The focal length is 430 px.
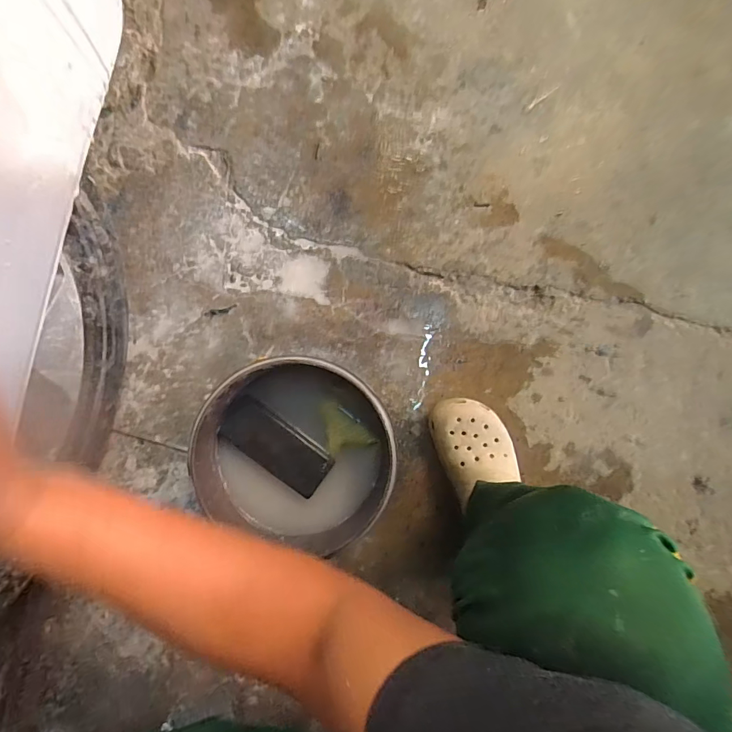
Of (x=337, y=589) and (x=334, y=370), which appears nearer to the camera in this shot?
(x=337, y=589)

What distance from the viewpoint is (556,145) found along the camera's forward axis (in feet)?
2.48

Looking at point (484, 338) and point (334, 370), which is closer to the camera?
point (334, 370)

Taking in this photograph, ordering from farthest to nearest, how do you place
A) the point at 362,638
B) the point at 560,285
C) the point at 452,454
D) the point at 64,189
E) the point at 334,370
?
1. the point at 560,285
2. the point at 452,454
3. the point at 334,370
4. the point at 64,189
5. the point at 362,638

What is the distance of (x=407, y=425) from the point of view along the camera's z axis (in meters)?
0.72

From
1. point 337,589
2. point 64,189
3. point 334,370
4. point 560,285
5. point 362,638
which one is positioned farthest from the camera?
point 560,285

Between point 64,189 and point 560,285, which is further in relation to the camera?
point 560,285

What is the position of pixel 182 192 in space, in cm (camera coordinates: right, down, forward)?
(-30.8, -29.0, 72.5)

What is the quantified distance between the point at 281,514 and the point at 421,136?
651 mm

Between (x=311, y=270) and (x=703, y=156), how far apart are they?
74.1cm

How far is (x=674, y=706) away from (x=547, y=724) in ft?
0.24

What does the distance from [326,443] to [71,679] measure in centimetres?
62.0

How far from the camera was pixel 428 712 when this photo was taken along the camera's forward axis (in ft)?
0.73

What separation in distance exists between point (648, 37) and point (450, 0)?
0.37 metres

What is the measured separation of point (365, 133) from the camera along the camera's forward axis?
73.4cm

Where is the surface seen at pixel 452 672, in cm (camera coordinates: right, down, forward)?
(4.6, 16.4, 23.1)

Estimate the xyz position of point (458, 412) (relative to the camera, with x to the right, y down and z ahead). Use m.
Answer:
(0.143, 0.072, 0.669)

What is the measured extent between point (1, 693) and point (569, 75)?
1.41m

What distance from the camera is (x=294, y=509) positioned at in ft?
1.80

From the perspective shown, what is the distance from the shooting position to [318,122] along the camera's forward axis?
740mm

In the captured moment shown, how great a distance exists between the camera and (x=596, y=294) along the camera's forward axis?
73.5 cm

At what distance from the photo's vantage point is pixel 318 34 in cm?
74.5

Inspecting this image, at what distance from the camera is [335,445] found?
0.54m
